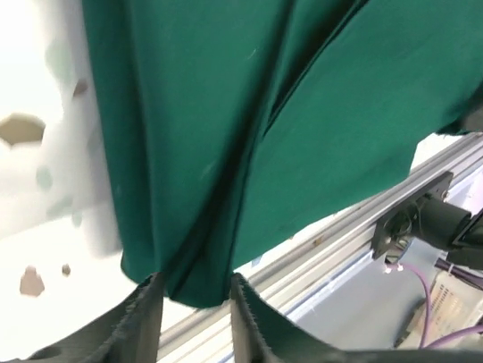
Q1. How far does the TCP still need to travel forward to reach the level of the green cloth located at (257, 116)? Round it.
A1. 0.04 meters

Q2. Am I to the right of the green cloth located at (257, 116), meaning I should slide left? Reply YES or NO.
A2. NO

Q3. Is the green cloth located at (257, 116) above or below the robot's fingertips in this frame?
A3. above

